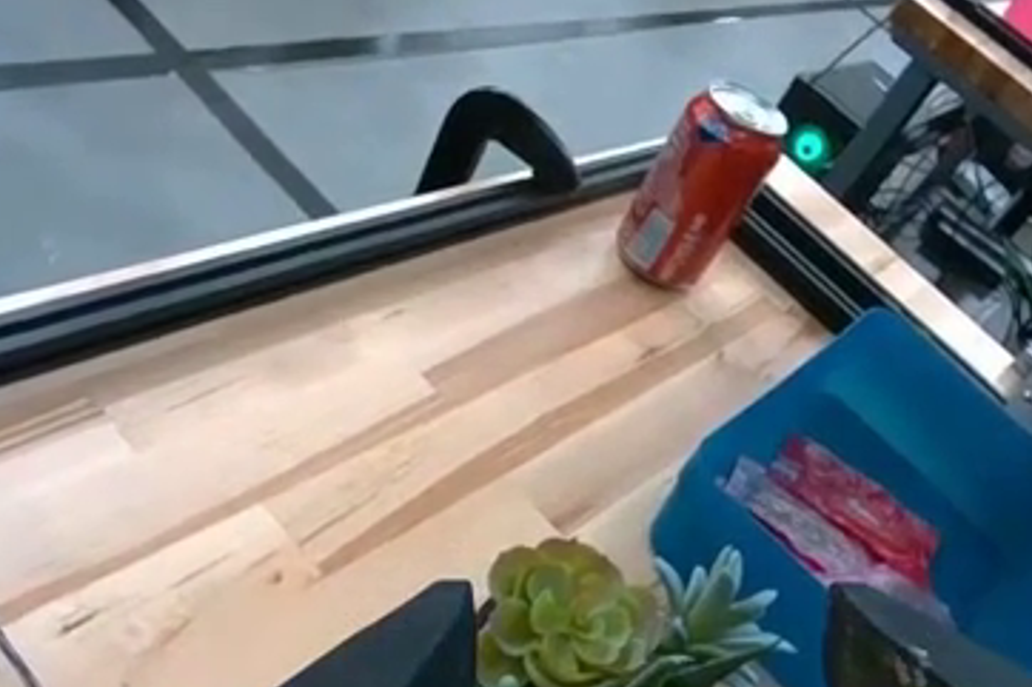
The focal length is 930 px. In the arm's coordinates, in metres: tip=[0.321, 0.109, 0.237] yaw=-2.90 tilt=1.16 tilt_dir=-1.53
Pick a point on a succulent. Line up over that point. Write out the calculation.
Succulent: at (574, 622)
Going straight down, the gripper lands: below the picture
Gap right in the picture ≈ 0.062 m
Gap up in the picture ≈ 0.123 m
Picture right, in the arm's axes = (cos(yaw), sin(yaw)) = (cos(-2.90), sin(-2.90)) = (-0.971, -0.239)
Picture up, in the arm's axes = (-sin(yaw), cos(yaw)) = (0.239, -0.971)
Move = gap right · picture right + gap up · picture up = 0.062 · (-0.971, -0.239) + 0.123 · (0.239, -0.971) = (-0.031, -0.134) m
Target = tip + move = (0.321, 0.109) + (-0.031, -0.134) = (0.290, -0.025) m
Distance to move = √((-0.031)² + (-0.134)²) = 0.138 m
Lined up before the move (within 0.02 m)? 0.138 ≥ 0.02, so no
